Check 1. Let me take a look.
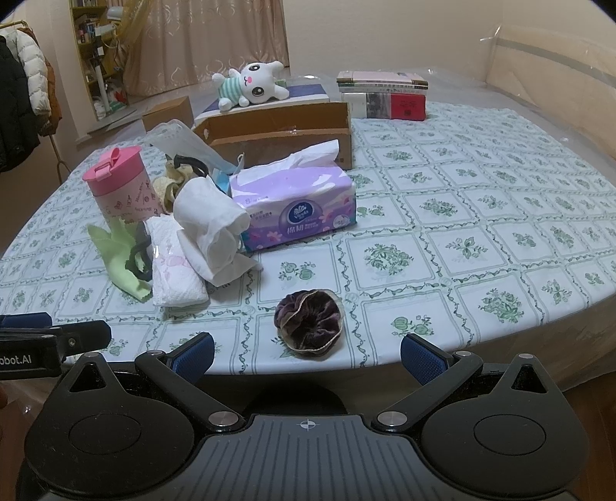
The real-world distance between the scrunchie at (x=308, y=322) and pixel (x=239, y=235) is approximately 104 mm.
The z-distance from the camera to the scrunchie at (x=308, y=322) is 234 mm.
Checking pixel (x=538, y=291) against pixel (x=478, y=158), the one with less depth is pixel (x=538, y=291).
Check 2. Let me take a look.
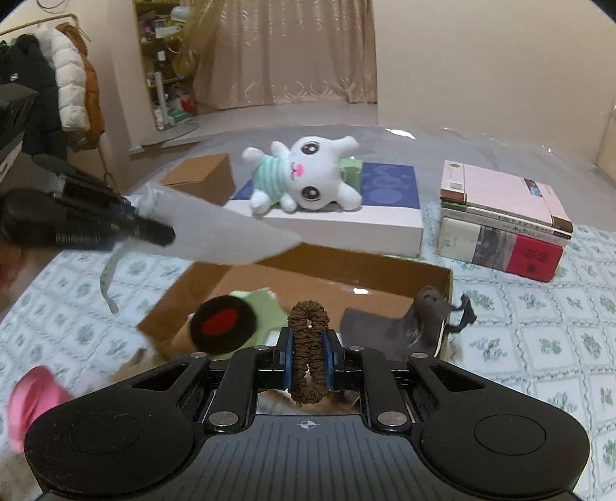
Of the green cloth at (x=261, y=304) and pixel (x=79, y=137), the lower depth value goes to the green cloth at (x=261, y=304).
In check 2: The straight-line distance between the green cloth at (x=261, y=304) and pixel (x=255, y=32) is 2030 mm.
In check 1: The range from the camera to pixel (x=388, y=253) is 309 mm.
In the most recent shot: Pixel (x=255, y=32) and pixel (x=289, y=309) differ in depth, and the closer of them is pixel (x=289, y=309).
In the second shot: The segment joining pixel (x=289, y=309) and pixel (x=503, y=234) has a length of 344 mm.
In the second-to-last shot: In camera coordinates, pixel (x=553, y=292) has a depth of 242 mm.
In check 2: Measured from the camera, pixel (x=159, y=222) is 196 mm away.
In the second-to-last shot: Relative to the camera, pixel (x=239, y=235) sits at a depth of 265 mm.
